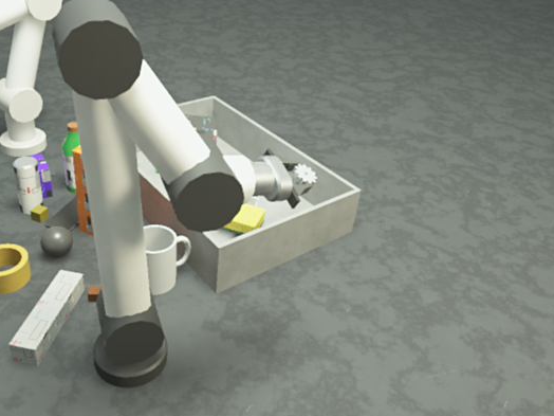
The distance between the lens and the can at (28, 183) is 1.25 m.
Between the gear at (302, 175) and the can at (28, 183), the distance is 0.70 m.
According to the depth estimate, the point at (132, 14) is 2.68 m from the camera.
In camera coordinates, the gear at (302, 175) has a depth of 0.90 m.
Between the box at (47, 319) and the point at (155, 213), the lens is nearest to the box at (47, 319).
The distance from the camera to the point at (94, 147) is 0.71 m.
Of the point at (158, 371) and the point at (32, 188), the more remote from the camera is the point at (32, 188).
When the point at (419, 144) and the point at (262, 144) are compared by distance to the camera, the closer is the point at (262, 144).
